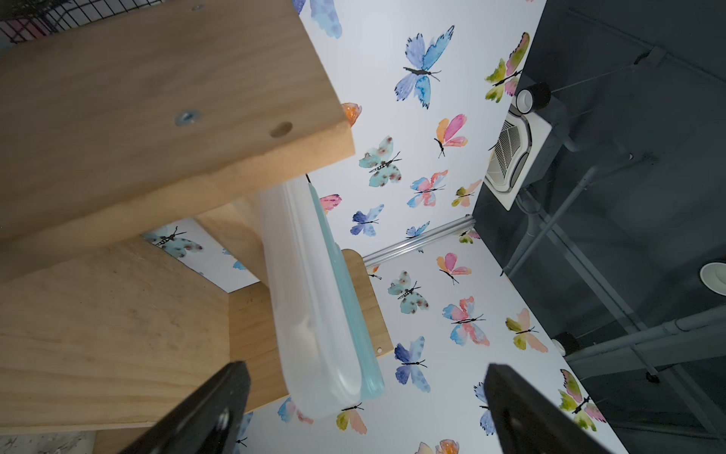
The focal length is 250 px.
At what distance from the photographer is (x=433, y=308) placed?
2.733 ft

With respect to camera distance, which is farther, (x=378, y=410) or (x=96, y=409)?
(x=378, y=410)

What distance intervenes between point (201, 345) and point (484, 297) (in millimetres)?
768

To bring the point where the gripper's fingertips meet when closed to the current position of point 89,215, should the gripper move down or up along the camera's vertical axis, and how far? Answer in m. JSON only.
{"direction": "up", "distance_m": 0.055}

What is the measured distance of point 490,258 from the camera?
34.70 inches

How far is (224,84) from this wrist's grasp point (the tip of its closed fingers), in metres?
0.136

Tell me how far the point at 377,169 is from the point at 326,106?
1.842 ft

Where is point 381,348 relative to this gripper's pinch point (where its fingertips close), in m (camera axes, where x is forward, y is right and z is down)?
(0.309, 0.024, 0.124)

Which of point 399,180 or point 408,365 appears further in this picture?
point 408,365

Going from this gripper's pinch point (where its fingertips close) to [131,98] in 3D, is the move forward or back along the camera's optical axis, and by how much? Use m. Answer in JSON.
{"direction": "forward", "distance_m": 0.028}

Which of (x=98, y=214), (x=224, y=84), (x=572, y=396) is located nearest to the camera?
(x=98, y=214)

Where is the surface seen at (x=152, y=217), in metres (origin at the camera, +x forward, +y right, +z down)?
(0.088, -0.074, -0.005)

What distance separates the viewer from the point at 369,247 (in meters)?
0.907

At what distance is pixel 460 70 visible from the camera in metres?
0.523

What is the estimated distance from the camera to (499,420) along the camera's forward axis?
8.7cm

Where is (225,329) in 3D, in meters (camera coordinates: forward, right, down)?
(0.459, -0.254, 0.166)

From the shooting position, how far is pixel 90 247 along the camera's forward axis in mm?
87

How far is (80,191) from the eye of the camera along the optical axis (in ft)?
0.294

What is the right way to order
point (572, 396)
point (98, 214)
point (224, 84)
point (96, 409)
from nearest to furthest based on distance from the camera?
point (98, 214) → point (224, 84) → point (96, 409) → point (572, 396)

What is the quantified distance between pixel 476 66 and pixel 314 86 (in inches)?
21.64

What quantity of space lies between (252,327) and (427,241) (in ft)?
2.174

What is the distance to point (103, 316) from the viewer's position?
25.6cm

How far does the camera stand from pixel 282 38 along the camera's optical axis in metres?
0.142

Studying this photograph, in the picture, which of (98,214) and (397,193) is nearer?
(98,214)

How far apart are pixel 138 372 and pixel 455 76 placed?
26.38 inches

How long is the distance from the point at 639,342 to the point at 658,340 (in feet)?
0.444

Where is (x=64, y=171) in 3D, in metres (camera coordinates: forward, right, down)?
(0.097, -0.115, -0.021)
